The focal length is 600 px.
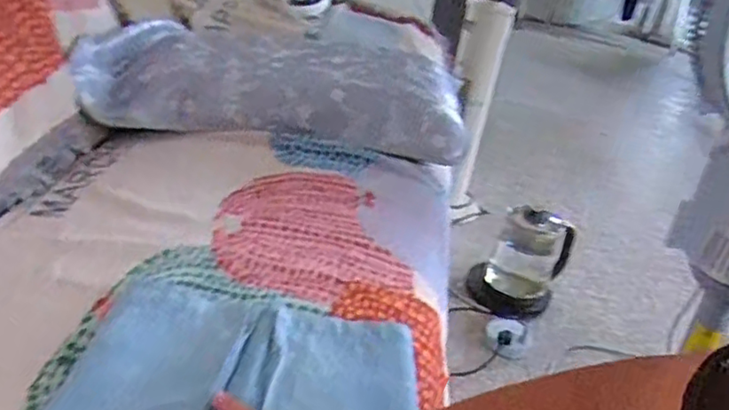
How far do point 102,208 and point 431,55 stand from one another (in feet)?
2.572

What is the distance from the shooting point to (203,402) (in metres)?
0.484

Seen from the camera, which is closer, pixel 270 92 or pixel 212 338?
pixel 212 338

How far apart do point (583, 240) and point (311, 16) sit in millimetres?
970

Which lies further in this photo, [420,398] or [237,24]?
[237,24]

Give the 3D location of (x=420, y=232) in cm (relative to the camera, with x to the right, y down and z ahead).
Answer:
(8.3, 4.1, 88.3)

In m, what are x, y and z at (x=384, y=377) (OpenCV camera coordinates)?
(0.018, 0.159, 0.550)

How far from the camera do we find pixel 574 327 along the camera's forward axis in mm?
1398

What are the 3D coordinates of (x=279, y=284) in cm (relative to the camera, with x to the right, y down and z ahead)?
(-9.2, 8.6, 64.8)

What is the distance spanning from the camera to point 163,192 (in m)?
0.803

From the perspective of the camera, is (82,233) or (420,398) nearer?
(420,398)

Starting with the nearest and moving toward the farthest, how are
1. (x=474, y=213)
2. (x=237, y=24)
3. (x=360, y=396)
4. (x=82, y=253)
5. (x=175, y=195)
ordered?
(x=360, y=396) → (x=82, y=253) → (x=175, y=195) → (x=237, y=24) → (x=474, y=213)

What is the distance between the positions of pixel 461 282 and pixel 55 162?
98.0cm

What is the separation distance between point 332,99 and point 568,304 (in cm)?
84.9

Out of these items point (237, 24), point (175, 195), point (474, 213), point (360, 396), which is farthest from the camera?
point (474, 213)

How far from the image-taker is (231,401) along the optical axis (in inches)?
19.05

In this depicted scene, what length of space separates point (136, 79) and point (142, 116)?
0.071m

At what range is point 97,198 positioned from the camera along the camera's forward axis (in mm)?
790

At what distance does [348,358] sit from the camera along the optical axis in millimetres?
551

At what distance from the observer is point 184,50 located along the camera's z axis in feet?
3.445

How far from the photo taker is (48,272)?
25.08 inches

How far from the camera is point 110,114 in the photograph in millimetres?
972

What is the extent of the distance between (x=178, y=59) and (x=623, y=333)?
1147 millimetres
